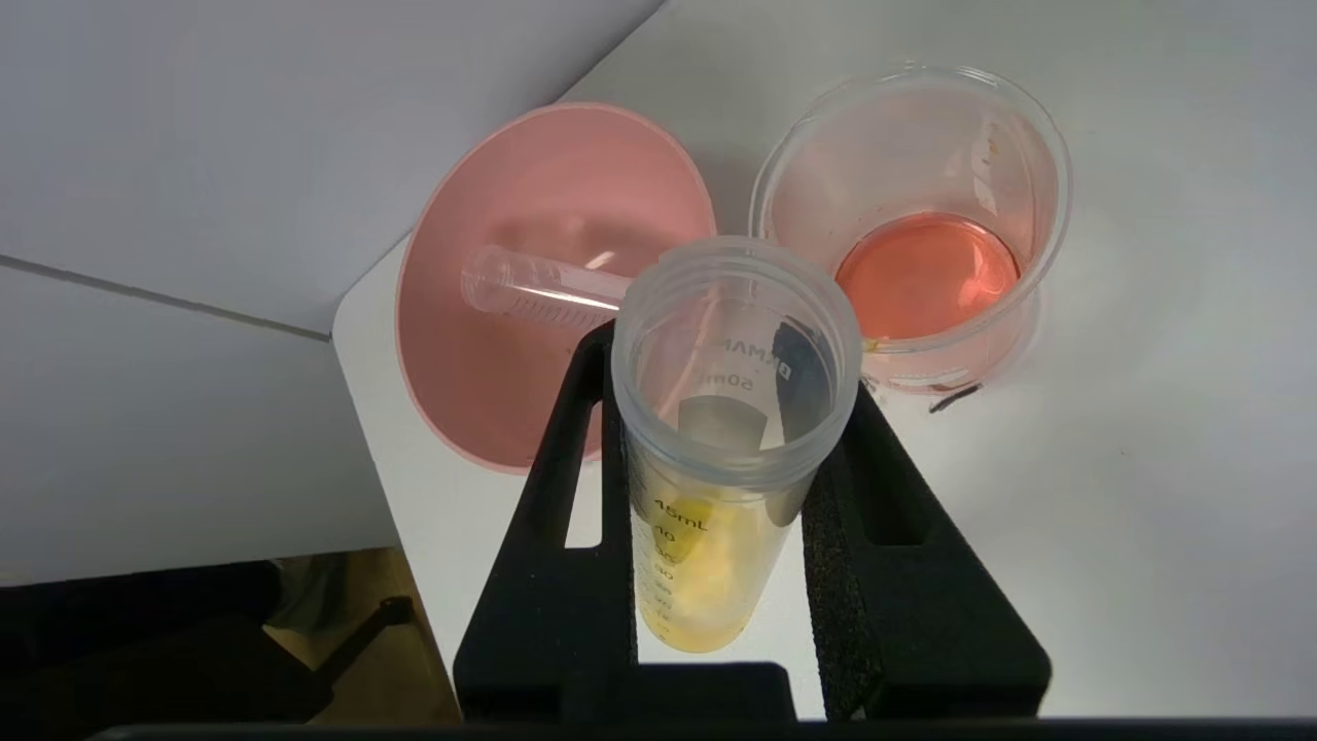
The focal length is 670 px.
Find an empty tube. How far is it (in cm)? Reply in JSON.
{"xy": [539, 288], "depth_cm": 30.0}
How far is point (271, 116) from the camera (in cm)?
29.8
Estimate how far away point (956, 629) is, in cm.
6.7
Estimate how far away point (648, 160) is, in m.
0.271
